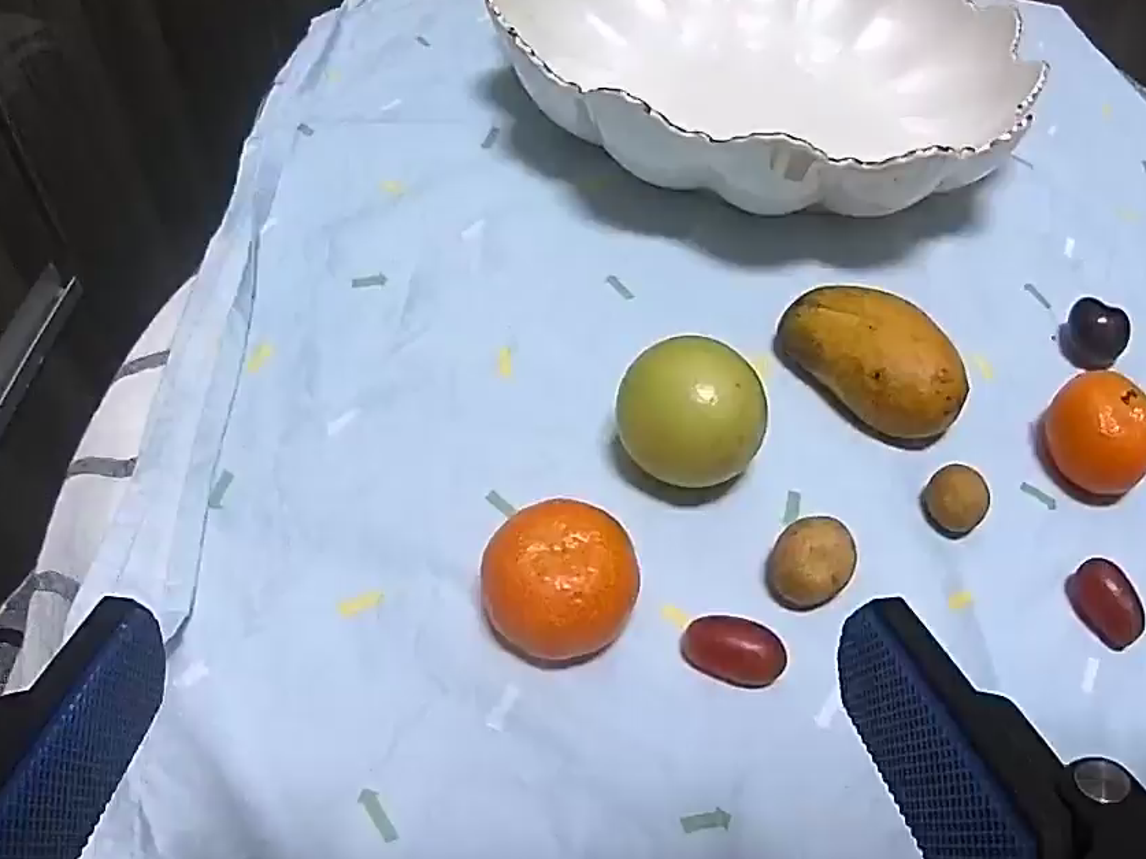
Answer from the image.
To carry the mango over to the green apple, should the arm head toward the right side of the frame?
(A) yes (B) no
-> B
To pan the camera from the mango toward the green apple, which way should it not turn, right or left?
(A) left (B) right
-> B
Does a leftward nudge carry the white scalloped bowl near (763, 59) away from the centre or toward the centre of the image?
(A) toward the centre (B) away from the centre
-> A
